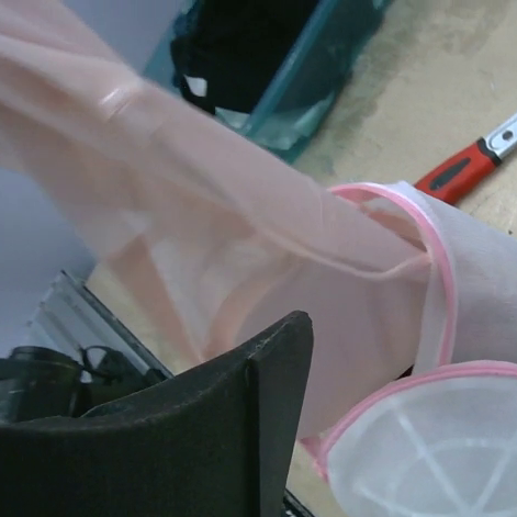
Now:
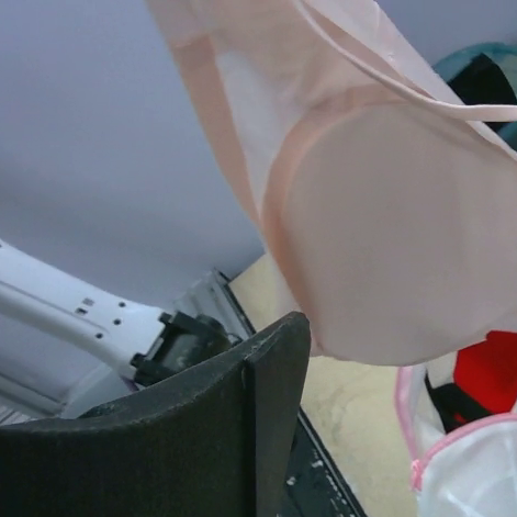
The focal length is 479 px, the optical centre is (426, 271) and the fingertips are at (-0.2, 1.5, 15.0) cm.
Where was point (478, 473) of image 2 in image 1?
[384, 462]
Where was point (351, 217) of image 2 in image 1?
out of view
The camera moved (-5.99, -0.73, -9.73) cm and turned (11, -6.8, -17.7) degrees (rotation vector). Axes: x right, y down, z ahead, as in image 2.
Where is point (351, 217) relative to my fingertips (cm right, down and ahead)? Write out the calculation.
Match in image 1: out of view, so can't triangulate
Depth ~ 19.1 cm
Right of the camera = (x - centre x) * depth / focal length = (351 - 426) * 19.1 / 479 = -3.0 cm
Down from the camera = (y - centre y) * depth / focal length = (217 - 271) * 19.1 / 479 = -2.2 cm
From the fingertips = (right, down, depth) - fingertips = (-3.0, -2.2, 19.1) - (-0.2, 1.5, 15.0) = (-2.8, -3.7, 4.1) cm
Between the fingers? no
